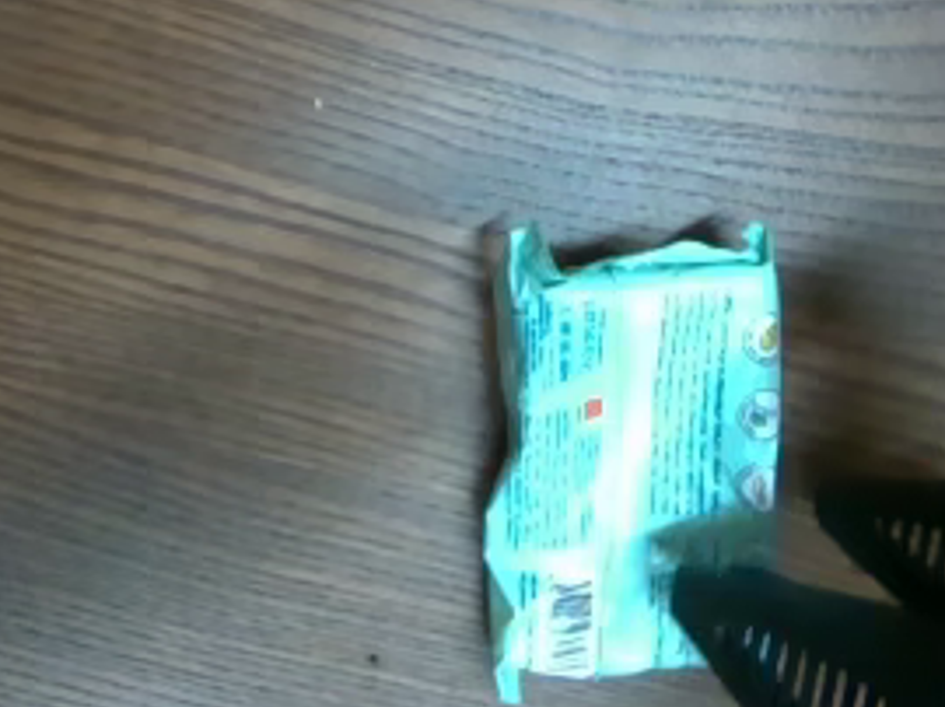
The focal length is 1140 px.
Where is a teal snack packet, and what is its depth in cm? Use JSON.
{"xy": [635, 491], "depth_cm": 28.5}
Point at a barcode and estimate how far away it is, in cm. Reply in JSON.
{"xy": [572, 645], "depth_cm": 29.2}
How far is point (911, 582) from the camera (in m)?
0.283
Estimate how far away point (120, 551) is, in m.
0.293
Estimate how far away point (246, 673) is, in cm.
29.8
